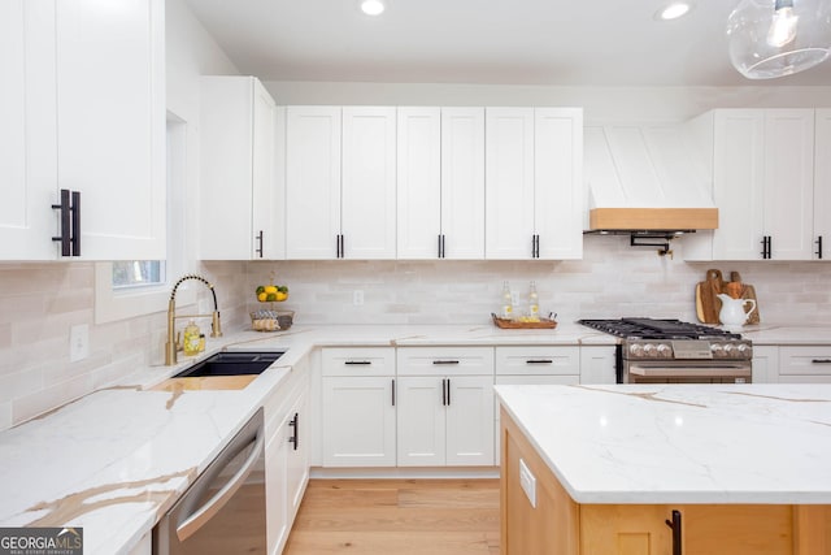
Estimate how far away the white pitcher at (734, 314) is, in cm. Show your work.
Endpoints: (719, 310), (755, 310)
Actual span ≈ 25.0 cm
Span in the image = 755 - 719 = 36 px
Focal length ≈ 430 px
Distance from the camera = focal length · actual span / span in the image = 430 · 25.0 / 36 = 298.6 cm
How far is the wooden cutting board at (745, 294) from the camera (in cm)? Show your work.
Endpoints: (735, 271), (757, 324)
Actual span ≈ 44.6 cm
Span in the image = √((757 - 735)² + (324 - 271)²) = 57 px
Distance from the camera = focal length · actual span / span in the image = 430 · 44.6 / 57 = 336.5 cm
